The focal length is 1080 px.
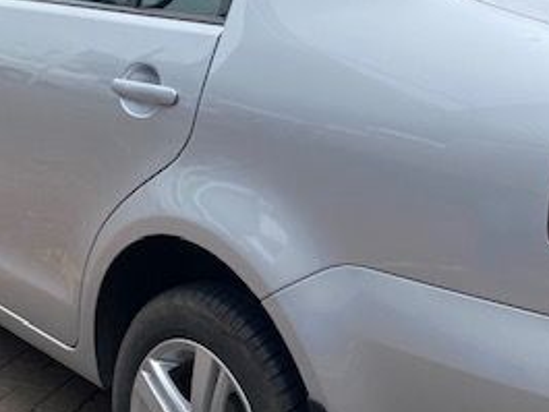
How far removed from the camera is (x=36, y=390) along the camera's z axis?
11.2 feet

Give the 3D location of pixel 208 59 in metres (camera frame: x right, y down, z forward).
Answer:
(-0.13, -0.30, 2.21)

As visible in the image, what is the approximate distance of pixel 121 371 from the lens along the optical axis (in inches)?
98.9

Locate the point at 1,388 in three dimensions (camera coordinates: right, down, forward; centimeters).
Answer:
(-82, 55, 341)

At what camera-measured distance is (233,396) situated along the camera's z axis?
7.30ft

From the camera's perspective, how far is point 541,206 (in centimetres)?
166

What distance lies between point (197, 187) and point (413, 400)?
25.3 inches

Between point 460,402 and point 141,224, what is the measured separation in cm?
87

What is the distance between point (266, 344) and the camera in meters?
2.10

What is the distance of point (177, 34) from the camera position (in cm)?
232

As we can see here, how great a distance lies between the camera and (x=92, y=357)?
8.83 feet

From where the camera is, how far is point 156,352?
2393mm

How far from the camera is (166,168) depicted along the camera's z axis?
7.47ft

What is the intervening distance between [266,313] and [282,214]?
220mm

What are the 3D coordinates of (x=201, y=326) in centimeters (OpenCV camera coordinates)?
(-14, 24, 221)
